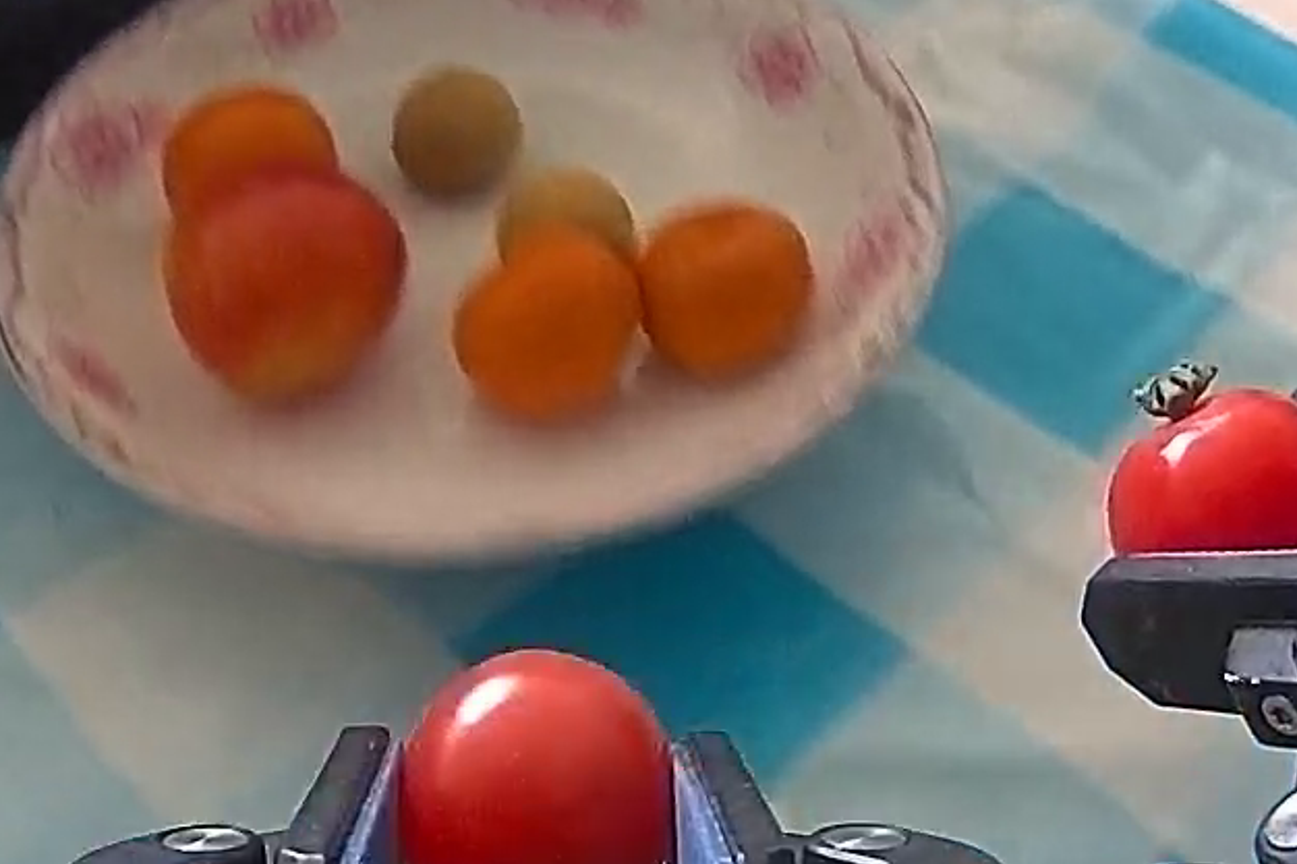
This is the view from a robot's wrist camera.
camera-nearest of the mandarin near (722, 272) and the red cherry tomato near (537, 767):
The red cherry tomato
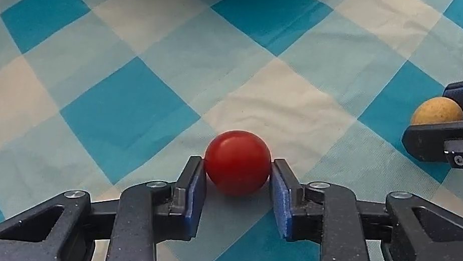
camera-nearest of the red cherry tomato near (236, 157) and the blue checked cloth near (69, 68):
The red cherry tomato
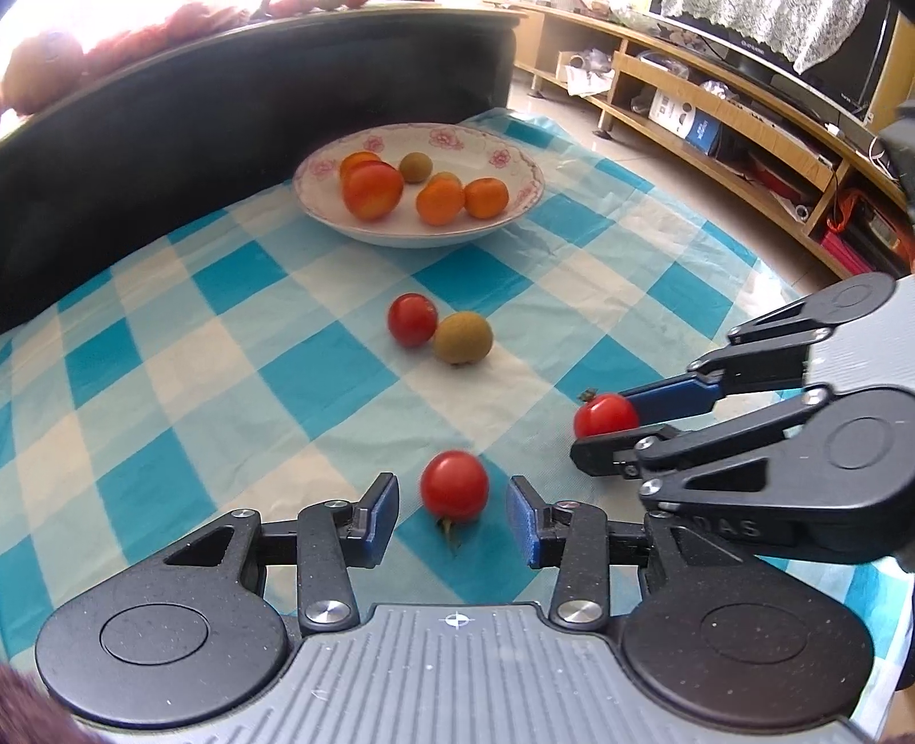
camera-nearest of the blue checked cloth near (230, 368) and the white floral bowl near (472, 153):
The blue checked cloth
